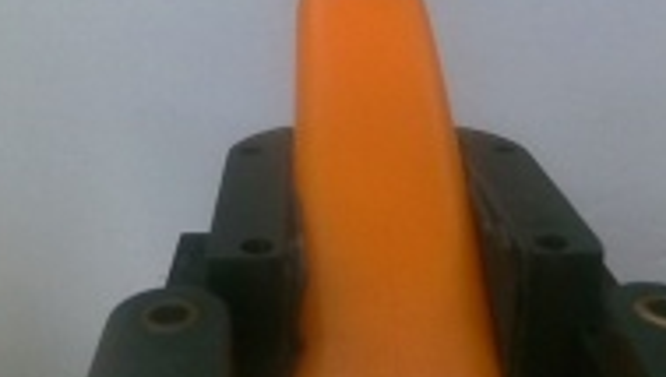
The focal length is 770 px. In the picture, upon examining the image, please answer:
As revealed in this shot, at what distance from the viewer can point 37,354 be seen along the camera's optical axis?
0.183 meters

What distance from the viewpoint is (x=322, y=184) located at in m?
0.096

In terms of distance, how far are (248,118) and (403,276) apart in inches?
6.16

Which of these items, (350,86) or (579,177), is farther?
(579,177)

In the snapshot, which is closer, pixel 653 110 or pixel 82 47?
pixel 653 110

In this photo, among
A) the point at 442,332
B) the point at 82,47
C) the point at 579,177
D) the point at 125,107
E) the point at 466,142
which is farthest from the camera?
the point at 82,47

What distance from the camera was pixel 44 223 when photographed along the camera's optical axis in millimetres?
213

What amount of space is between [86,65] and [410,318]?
0.213 metres

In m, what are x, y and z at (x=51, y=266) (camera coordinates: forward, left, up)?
(0.202, 0.075, -0.020)

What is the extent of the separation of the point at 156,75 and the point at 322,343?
19.1 cm

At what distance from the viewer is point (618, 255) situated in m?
0.188

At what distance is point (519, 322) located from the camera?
79 millimetres

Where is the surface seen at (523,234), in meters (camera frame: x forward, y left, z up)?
(0.081, -0.020, -0.005)

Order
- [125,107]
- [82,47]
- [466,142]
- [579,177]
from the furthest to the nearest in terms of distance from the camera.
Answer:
1. [82,47]
2. [125,107]
3. [579,177]
4. [466,142]

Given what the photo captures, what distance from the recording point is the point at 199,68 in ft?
0.840

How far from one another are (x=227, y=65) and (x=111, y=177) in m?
0.059

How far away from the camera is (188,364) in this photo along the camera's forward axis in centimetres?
6.5

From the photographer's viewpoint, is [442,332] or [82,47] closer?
[442,332]

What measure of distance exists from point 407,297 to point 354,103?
0.116ft

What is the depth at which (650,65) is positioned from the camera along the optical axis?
23.5cm

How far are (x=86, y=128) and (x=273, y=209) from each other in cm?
17.0

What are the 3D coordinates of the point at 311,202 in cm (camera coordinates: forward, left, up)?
(9.4, 0.3, -0.2)

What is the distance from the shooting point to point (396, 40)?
0.126 metres
